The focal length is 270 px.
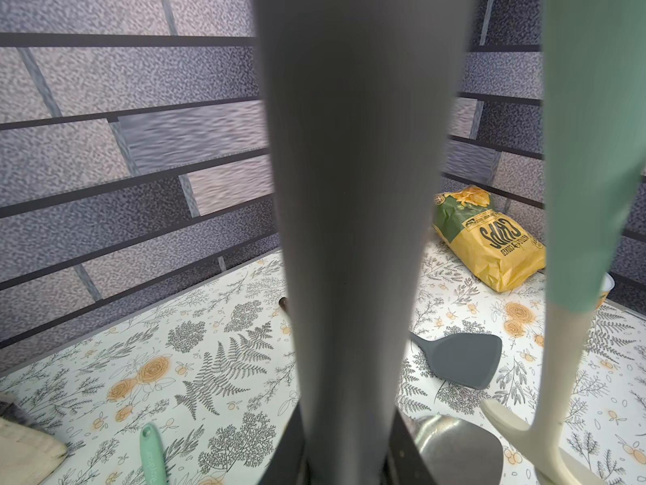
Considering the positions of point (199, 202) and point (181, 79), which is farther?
point (199, 202)

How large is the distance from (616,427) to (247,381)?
0.471 meters

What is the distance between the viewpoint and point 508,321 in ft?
1.449

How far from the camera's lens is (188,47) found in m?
0.439

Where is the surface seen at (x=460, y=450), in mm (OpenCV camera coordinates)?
(154, 216, 293)

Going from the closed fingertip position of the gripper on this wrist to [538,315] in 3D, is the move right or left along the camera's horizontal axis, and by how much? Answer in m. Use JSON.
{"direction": "right", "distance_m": 0.368}

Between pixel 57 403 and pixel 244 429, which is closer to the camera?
pixel 244 429

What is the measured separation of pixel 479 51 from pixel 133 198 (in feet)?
2.383

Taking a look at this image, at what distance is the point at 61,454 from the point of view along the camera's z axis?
1.077 feet

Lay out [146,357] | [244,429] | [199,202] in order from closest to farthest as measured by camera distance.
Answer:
1. [244,429]
2. [146,357]
3. [199,202]

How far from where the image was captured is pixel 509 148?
575 millimetres

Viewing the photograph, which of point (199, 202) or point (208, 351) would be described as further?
point (199, 202)

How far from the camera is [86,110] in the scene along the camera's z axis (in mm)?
399

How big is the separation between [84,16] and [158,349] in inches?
17.11

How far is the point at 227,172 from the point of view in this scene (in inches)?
21.65

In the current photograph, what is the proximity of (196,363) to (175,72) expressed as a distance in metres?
0.420

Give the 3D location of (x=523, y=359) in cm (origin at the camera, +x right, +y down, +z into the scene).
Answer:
(30.0, 16.4, 38.8)

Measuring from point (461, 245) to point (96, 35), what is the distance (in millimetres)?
664

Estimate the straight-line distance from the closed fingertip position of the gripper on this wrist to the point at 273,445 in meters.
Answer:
0.295

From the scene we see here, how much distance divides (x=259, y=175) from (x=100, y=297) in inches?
13.68

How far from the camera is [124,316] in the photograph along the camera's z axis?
0.535 meters

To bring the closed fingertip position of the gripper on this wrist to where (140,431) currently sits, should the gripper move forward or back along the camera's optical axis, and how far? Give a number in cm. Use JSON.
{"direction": "forward", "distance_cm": 25.4}

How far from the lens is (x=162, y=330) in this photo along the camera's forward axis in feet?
1.557

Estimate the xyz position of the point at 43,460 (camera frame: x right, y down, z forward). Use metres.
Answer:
(-0.303, 0.223, 0.319)

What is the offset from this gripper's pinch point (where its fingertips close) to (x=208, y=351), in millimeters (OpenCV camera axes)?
(-181, 108, 340)

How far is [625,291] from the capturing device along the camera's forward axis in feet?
1.613

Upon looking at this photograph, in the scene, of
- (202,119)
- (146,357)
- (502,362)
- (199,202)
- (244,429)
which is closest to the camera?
(244,429)
